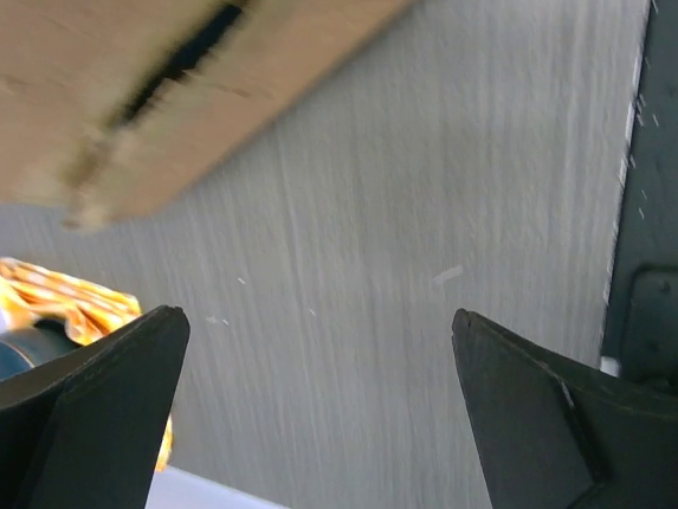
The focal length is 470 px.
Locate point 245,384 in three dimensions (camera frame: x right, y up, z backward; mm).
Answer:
(-97, -134, -478)

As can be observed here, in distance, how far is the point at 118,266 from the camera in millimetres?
484

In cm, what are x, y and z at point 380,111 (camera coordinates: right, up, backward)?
(2.7, 9.4, -30.7)

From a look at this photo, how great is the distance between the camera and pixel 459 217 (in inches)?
12.40

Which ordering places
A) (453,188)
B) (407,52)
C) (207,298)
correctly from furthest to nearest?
(207,298)
(453,188)
(407,52)

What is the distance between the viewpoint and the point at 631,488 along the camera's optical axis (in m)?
0.065

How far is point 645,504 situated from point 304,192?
310 millimetres

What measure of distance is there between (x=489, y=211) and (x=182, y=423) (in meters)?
0.448

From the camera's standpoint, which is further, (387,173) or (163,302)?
(163,302)

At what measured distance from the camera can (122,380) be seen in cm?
10.0

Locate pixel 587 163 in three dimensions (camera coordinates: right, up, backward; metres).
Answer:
(0.144, 0.053, -0.271)

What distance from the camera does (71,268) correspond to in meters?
0.519

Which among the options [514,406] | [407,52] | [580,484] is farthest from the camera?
[407,52]

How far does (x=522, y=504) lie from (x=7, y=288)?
614 millimetres

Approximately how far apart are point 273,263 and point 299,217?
53 millimetres

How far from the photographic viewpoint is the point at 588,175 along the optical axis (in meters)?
0.273

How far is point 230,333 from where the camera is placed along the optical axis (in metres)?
0.456

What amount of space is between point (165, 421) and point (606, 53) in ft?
0.890

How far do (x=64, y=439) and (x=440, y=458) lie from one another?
0.390 meters

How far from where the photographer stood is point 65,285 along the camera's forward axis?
0.523 meters

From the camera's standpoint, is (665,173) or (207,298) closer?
(665,173)

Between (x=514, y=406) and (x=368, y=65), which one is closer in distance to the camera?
(x=514, y=406)

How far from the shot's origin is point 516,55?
263 millimetres
